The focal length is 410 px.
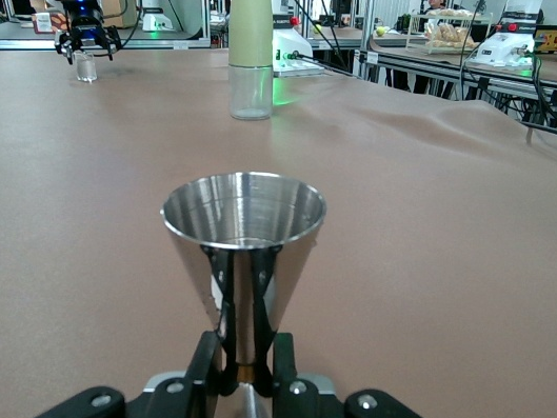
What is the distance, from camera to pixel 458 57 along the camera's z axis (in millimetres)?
1721

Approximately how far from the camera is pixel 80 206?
365 mm

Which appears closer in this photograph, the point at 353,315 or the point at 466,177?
the point at 353,315

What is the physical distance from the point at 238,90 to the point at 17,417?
54.9cm

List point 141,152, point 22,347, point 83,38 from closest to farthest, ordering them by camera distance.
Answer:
point 22,347, point 141,152, point 83,38

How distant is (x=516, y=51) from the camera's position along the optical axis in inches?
55.53

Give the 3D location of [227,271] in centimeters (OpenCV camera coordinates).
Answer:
(-1.3, 1.6, 10.7)

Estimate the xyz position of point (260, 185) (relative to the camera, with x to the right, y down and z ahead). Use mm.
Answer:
(-6, -8, 136)

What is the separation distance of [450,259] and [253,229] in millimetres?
221

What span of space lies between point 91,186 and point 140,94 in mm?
484

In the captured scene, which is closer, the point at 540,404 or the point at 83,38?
the point at 540,404

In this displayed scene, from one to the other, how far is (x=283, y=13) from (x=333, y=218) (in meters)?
0.886

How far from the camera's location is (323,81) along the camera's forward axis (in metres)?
1.010

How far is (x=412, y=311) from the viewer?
9.96 inches

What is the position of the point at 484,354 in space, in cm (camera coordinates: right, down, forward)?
(11.2, 7.9, 22.3)

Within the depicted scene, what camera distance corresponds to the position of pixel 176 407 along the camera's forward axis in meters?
0.108

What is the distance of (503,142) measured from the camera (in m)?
0.574

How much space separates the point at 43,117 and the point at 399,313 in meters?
0.638

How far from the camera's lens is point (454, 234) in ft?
1.122

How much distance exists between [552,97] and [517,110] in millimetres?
141

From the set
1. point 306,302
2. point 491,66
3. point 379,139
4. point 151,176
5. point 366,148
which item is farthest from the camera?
point 491,66

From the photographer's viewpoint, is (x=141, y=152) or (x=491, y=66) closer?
(x=141, y=152)

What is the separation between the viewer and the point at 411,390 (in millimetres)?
200
